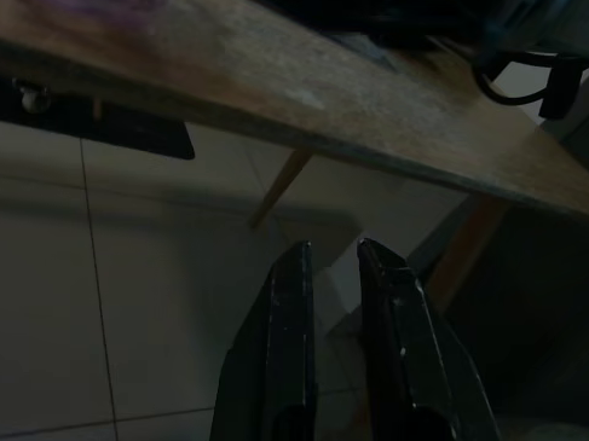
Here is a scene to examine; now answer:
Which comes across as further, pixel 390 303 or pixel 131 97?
pixel 131 97

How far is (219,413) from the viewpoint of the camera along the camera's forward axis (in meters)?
0.07

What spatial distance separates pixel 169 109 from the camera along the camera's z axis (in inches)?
10.58

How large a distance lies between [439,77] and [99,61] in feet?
1.76

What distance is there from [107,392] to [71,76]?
0.85m

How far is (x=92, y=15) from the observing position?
257mm

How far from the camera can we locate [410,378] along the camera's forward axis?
0.225ft

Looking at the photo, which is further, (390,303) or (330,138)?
(330,138)

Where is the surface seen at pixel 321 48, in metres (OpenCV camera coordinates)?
(0.026, -0.165, 0.459)

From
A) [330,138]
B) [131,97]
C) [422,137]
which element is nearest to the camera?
[131,97]

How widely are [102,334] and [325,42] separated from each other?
0.80 m

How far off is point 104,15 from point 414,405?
26.7 cm

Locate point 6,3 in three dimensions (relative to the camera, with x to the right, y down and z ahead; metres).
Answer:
(-0.137, -0.104, 0.227)

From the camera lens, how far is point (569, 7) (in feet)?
0.62

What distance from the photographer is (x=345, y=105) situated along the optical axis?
15.46 inches

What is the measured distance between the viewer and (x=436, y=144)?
45.6cm

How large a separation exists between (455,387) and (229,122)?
24.8cm

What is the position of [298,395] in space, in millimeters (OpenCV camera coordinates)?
(1, 24, 67)

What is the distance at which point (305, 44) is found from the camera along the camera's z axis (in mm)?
442

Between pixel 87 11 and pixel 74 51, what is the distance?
0.117 ft

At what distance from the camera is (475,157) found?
0.50 m

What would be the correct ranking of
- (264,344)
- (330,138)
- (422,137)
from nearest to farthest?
(264,344)
(330,138)
(422,137)

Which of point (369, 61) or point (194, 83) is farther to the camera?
point (369, 61)
